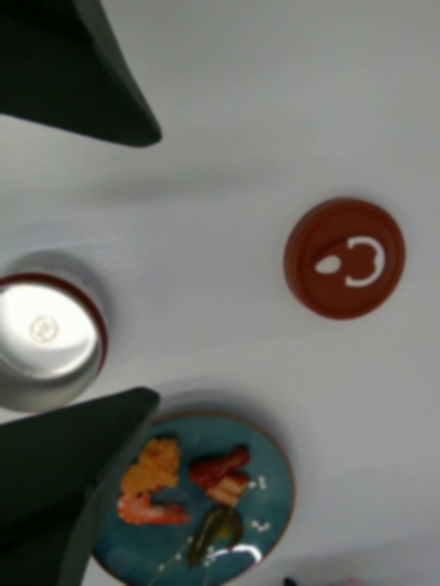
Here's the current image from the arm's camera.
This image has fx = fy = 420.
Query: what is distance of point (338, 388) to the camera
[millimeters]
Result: I'd say 448 millimeters.
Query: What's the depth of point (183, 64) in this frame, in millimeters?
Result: The camera is 332 millimeters from point (183, 64).
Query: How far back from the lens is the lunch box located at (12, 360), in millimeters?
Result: About 372 millimeters.
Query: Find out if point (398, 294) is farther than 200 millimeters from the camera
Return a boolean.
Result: True
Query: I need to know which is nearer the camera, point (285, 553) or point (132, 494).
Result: Point (132, 494) is closest.
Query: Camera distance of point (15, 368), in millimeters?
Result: 371 millimeters or so.
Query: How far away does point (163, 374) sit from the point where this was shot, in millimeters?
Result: The depth is 406 millimeters.
